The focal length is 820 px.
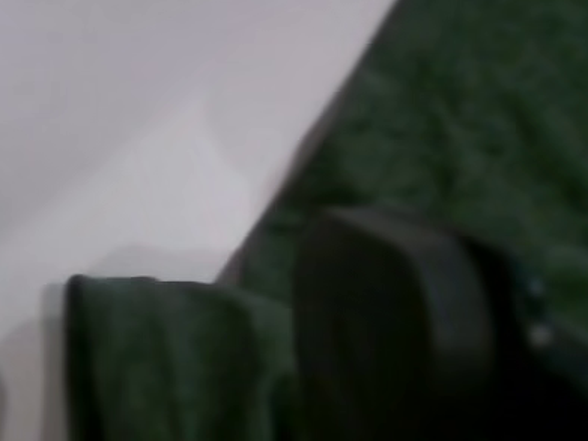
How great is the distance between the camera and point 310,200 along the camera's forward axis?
0.228 m

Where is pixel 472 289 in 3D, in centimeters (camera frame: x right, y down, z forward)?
(1.5, 0.7, 8.2)

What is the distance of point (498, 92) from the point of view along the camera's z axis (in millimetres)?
255

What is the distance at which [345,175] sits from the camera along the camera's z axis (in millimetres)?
232

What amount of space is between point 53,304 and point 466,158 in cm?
11.9

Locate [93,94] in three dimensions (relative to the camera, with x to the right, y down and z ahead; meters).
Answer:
(-0.053, -0.034, 0.217)

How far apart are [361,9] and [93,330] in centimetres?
12.0

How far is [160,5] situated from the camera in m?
0.228

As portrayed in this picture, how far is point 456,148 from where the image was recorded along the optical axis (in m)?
0.247

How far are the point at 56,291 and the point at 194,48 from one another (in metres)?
0.076

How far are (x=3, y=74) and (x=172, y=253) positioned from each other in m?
0.065

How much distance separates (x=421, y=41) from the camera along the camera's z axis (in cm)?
25.1

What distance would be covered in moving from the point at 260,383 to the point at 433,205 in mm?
78

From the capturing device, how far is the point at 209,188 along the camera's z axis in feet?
0.729

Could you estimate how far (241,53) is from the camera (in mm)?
233

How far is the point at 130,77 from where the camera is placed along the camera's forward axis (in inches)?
8.70

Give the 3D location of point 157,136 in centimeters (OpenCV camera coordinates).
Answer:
(-3.6, -2.3, 22.0)
